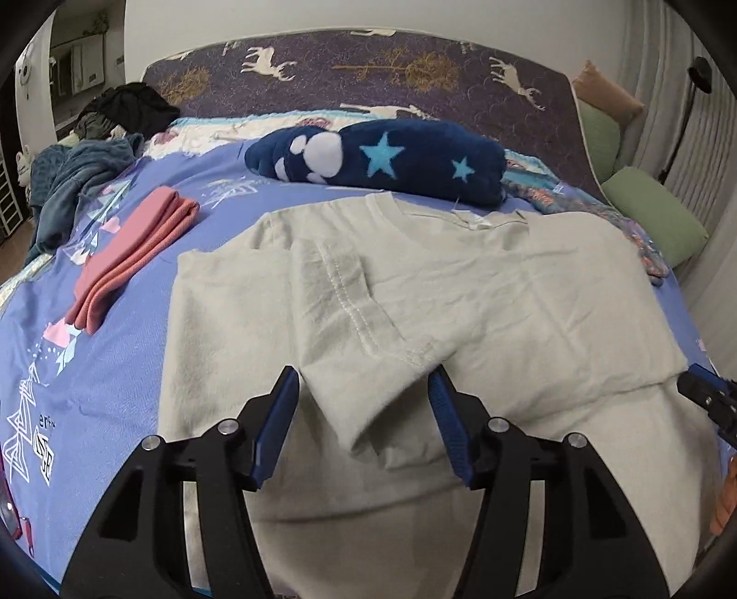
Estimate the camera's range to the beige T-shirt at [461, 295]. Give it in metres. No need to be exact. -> roughly 0.18 m
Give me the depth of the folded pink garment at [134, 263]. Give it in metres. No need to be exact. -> roughly 0.21 m
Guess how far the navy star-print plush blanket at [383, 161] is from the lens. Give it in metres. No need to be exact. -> roughly 0.30 m
